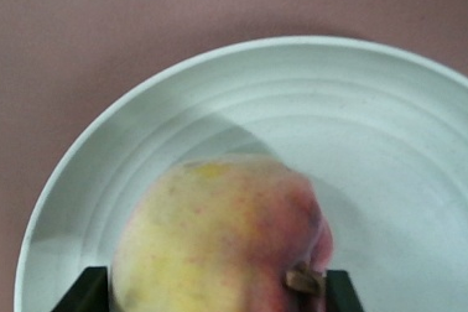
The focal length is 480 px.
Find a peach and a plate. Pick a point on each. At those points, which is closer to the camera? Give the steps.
Peach: at (222, 255), depth ≈ 12.7 cm
Plate: at (467, 239), depth ≈ 19.6 cm
Compare the depths: 12.7 < 19.6
Answer: peach
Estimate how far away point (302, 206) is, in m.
0.143
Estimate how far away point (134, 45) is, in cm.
19.6
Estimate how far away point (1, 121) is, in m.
0.205
